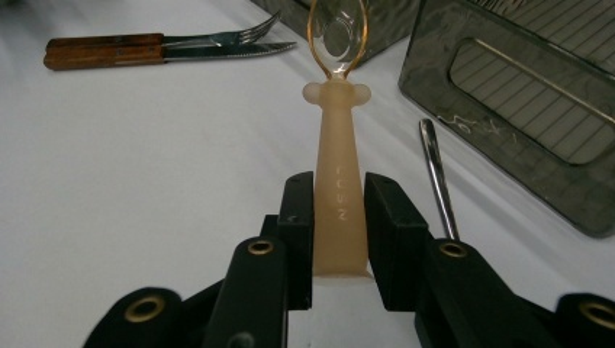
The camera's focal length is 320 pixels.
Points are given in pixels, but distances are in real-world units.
Query: How far apart, point to point, are the spot at 396,23 and the spot at 41,39? Roughly is fine.
Result: I'd say 31 centimetres.
Query: Can you see the thin metal rod?
Result: yes
Query: Find the distance between the spot at 300,271 and the camera. Roughly is fine.
Result: Its depth is about 7 centimetres.
Query: Where in the image do you see a spoon, and how far from the camera (in cm)? Answer missing if you can't see it.
Result: 337,180, 9 centimetres
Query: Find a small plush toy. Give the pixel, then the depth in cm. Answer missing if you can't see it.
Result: missing
